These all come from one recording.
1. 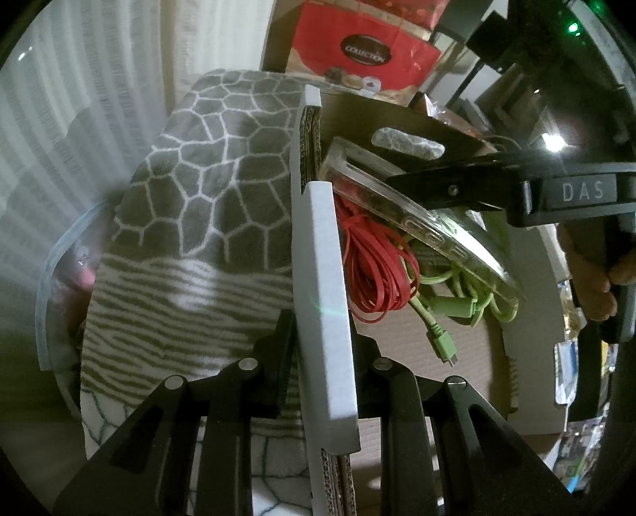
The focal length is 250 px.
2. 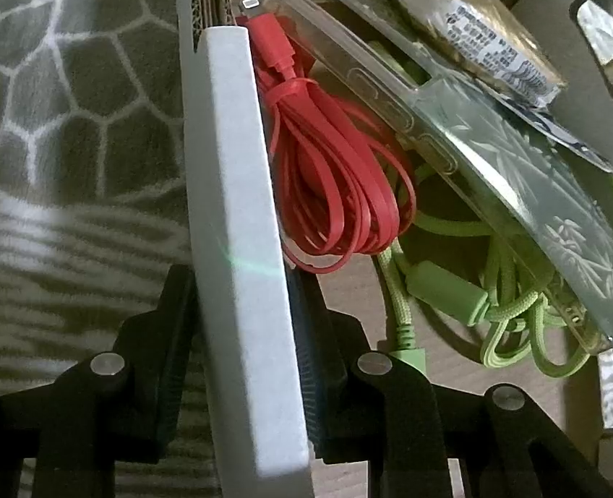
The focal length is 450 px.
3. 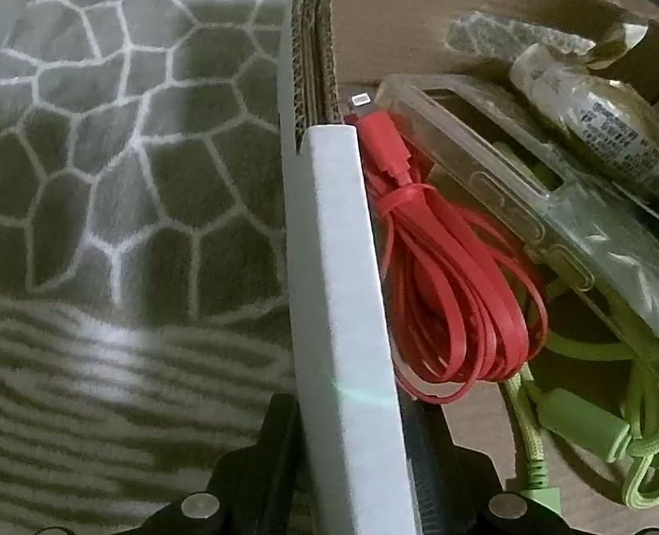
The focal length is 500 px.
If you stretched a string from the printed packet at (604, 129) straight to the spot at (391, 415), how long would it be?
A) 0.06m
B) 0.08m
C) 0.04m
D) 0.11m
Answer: D
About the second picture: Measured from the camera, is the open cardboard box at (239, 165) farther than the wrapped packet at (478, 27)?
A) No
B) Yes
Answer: A
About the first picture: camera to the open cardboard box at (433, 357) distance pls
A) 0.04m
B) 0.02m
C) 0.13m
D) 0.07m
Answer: C
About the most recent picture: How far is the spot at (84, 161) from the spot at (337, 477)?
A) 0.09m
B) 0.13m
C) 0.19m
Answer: B
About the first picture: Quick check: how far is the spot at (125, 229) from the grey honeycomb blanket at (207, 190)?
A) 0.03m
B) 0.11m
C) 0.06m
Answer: C
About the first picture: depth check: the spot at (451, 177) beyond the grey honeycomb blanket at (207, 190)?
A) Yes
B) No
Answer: B
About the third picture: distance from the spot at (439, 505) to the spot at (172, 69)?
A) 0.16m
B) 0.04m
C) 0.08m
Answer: A
